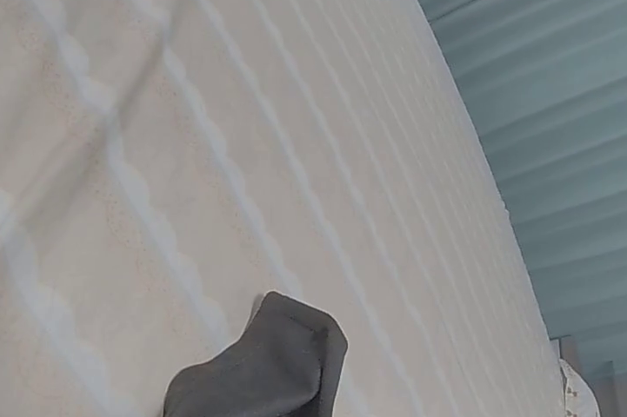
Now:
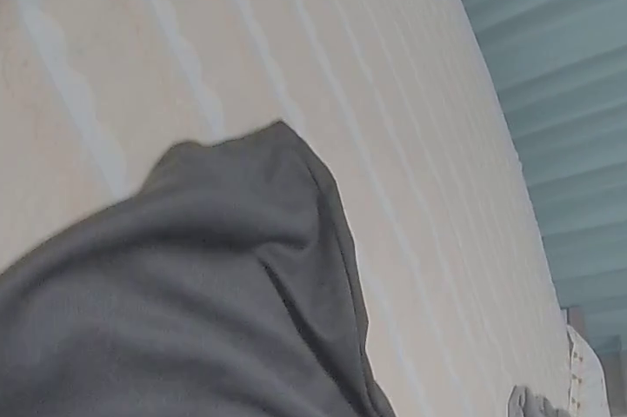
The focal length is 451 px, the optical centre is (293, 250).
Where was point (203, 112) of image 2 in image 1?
[209, 331]
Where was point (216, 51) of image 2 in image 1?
[215, 255]
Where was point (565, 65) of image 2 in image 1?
[551, 104]
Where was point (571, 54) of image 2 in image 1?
[556, 93]
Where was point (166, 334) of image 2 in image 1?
out of view
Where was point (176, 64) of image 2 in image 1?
[179, 290]
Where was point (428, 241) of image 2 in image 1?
[422, 355]
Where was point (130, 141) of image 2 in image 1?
[147, 393]
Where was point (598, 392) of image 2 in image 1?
out of view
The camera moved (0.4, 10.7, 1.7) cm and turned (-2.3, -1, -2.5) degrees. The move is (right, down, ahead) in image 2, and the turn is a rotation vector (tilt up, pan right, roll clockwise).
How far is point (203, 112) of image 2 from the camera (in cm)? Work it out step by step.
In image 1: (209, 331)
Lens distortion: small
Without the rotation = (209, 331) rotated by (2.3, 1, 2.5) degrees = (215, 309)
Shift in y = 309 − 112 = 197 px
Pixels from centre = 309 − 250 = 59 px
Depth = (focal length × move down − pixels from centre × move ahead) / shift = (451 × 10.7 − 59 × 1.7) / 197 = (4825.7 − 100.3) / 197 = 4725.4 / 197 = 24.0 cm
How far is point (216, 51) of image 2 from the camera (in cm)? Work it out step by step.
In image 1: (215, 255)
Lens distortion: too large to triangulate
Estimated depth ≈ 24.9 cm
